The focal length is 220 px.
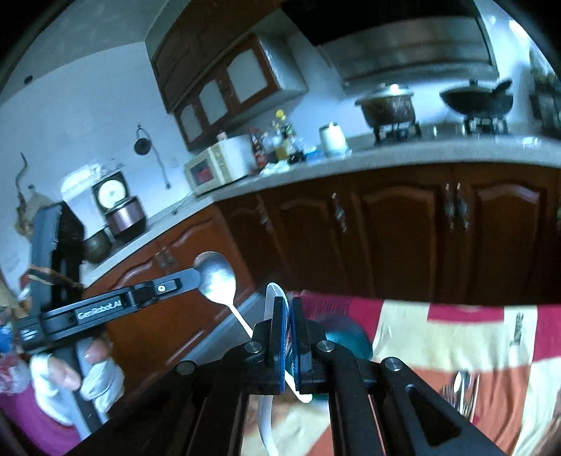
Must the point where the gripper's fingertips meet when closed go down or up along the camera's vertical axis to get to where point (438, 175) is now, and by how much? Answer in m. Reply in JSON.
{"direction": "up", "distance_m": 0.247}

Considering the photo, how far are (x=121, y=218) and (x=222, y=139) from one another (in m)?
0.807

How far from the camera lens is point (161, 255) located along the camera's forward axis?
39.94 inches

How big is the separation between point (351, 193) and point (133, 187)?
147.4 centimetres

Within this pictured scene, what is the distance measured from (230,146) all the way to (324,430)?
1454mm

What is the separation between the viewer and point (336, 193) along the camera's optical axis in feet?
2.399

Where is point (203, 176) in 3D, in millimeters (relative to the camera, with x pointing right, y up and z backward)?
(-570, 525, -1440)

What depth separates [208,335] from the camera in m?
1.247

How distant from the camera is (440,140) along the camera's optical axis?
43.9 cm

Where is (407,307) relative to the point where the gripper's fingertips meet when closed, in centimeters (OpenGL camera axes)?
(22.9, -7.1, -21.2)

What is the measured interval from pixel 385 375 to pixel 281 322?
54 mm

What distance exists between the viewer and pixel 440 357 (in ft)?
0.852

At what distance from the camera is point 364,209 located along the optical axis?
0.698m

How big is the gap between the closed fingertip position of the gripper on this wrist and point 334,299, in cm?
34.3

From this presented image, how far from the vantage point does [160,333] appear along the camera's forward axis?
1030 mm

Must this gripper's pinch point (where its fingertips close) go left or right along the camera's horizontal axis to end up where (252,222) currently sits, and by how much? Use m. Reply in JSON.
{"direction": "left", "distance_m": 0.154}

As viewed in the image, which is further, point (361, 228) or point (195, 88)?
point (195, 88)

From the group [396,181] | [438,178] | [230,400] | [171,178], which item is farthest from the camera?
[171,178]

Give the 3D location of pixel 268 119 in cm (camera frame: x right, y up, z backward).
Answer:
(-9.5, 90.2, -131.5)

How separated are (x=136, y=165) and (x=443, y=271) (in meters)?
1.922

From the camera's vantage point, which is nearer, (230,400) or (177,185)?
(230,400)

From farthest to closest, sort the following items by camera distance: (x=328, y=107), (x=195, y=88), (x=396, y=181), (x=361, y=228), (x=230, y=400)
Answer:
(x=195, y=88) → (x=328, y=107) → (x=361, y=228) → (x=396, y=181) → (x=230, y=400)

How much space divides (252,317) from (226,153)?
107.3 centimetres

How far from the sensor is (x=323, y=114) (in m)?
1.085

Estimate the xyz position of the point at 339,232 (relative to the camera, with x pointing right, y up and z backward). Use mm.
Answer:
(223, 64, -818)

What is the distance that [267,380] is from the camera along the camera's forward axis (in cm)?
6.7

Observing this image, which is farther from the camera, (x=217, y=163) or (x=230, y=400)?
(x=217, y=163)
